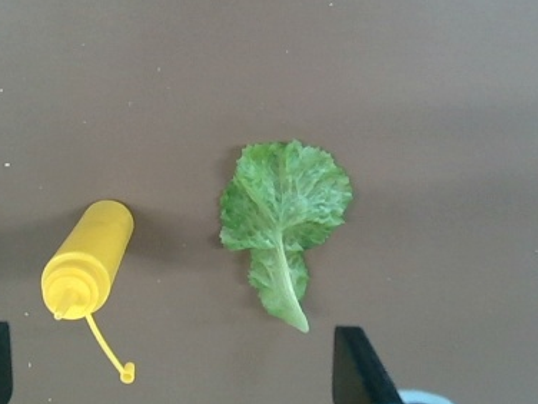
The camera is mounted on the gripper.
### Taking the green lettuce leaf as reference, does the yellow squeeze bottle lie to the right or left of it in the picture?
Left

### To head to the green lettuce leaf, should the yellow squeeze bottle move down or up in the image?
Up

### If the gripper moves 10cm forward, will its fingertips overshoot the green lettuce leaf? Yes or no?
No

